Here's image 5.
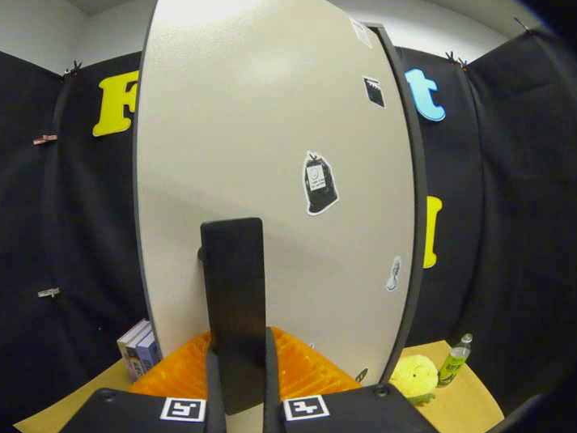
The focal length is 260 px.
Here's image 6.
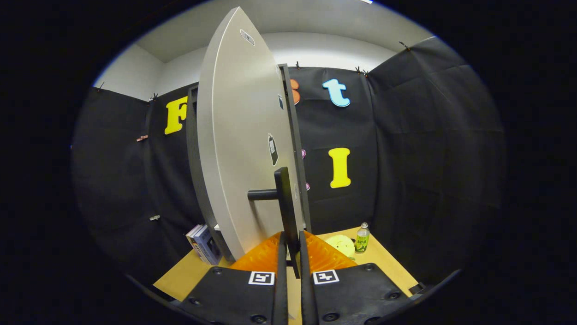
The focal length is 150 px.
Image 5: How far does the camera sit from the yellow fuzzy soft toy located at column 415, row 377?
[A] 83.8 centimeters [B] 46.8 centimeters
B
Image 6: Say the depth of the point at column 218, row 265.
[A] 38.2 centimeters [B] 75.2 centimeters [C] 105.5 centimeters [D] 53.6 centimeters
D
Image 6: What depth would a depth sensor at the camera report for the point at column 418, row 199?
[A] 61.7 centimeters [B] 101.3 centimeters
A
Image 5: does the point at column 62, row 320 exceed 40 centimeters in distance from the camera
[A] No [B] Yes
B
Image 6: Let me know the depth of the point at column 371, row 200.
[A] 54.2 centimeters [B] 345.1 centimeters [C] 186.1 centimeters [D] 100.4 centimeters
D
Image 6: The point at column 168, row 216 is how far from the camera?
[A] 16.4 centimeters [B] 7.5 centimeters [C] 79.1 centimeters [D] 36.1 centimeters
C
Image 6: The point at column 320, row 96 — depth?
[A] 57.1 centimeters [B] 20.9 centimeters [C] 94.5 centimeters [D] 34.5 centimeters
C
